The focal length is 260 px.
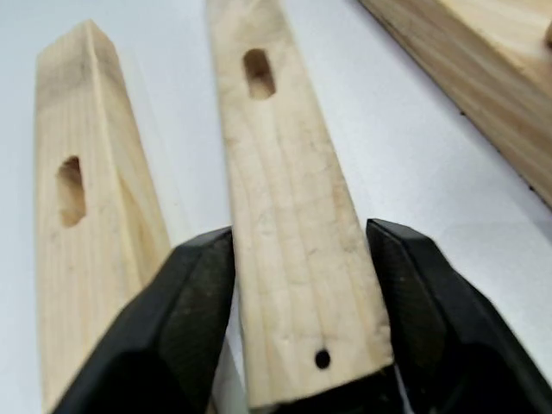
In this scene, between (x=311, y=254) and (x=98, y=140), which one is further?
(x=98, y=140)

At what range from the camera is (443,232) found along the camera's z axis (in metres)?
0.093

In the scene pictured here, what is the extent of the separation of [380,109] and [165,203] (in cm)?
10.4

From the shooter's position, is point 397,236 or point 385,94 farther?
point 385,94

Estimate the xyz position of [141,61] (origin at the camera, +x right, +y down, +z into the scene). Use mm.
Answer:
(-85, -93, 153)

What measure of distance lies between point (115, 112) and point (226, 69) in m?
0.058

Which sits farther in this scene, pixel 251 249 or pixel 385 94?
pixel 385 94

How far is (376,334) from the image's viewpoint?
6.8 cm

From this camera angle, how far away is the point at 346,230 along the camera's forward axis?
0.080m

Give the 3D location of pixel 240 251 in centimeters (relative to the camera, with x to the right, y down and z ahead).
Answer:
(-1.5, 1.0, 8.3)

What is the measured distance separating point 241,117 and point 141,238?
2.31 inches

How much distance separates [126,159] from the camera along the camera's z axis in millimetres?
111

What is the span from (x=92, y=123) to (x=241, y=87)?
6.7 centimetres

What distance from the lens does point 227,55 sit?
0.372 feet

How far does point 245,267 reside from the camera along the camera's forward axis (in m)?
0.080

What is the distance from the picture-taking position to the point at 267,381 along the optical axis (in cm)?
6.8

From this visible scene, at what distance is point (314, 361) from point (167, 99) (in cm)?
14.2

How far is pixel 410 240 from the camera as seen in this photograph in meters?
0.066

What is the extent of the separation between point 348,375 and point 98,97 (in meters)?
0.149

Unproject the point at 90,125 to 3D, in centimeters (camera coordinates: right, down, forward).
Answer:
(-8.5, -4.1, 11.3)

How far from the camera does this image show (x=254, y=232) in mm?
84
